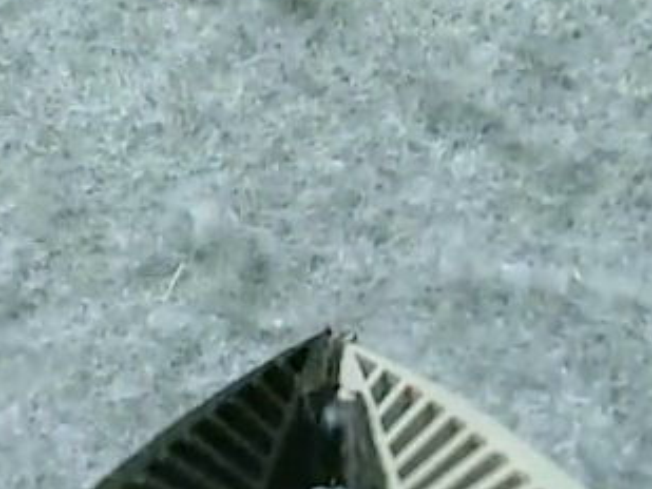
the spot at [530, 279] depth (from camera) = 135 mm.
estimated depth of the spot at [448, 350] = 136 mm.
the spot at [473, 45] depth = 138 mm.
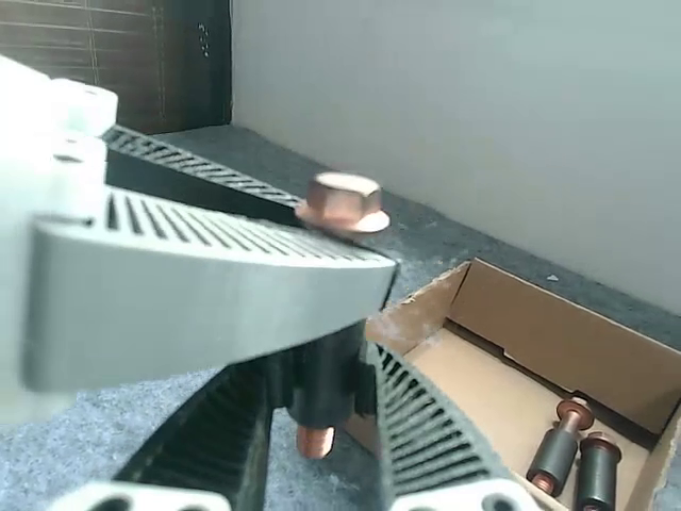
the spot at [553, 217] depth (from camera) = 466 mm.
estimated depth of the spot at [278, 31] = 639 mm.
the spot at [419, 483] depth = 77 mm.
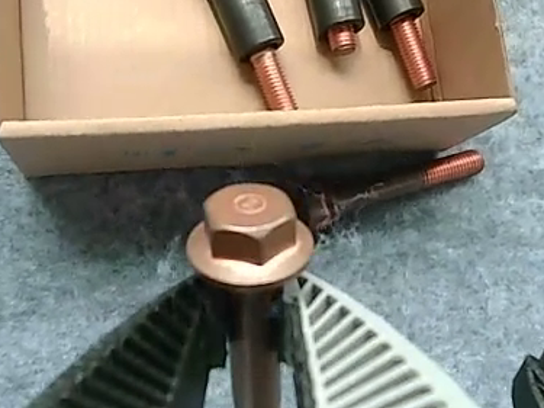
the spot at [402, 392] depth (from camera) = 96 mm.
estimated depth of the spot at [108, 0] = 230 mm.
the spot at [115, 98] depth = 224 mm.
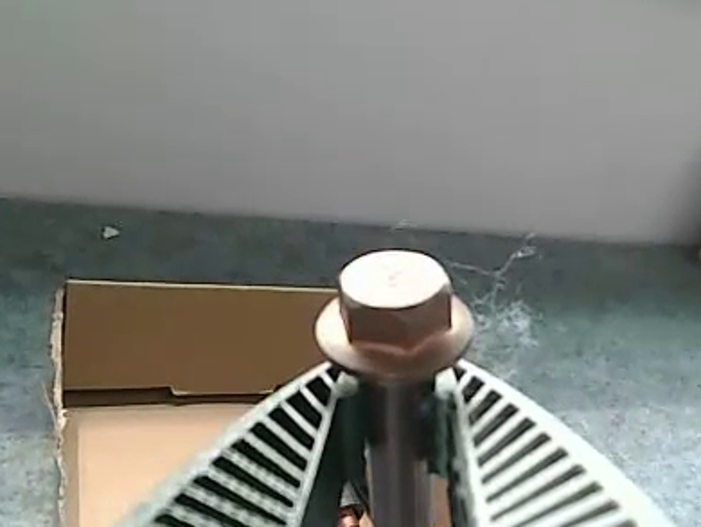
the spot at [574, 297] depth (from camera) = 580 mm.
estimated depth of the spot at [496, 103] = 566 mm.
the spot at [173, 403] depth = 395 mm.
